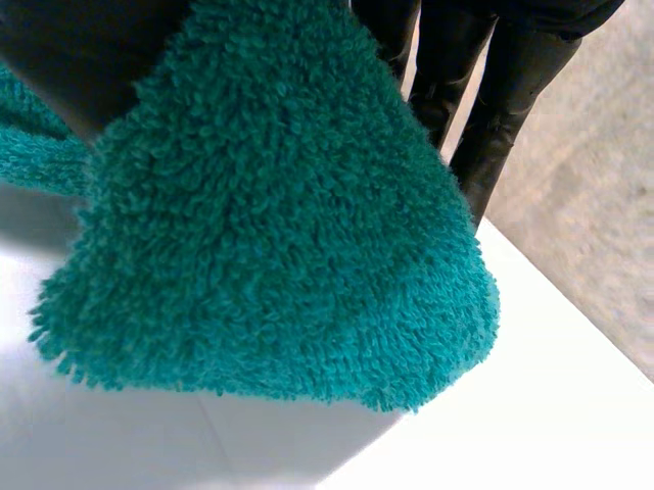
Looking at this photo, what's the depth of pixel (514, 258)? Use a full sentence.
Looking through the camera, pixel (514, 258) is about 51.7 cm away.
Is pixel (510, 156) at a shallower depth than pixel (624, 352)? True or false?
false
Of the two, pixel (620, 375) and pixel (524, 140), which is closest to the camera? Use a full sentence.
Between pixel (620, 375) and pixel (524, 140), the lens is nearest to pixel (620, 375).
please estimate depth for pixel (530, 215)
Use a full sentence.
The estimated depth of pixel (530, 215) from the camera is 56.0 cm.
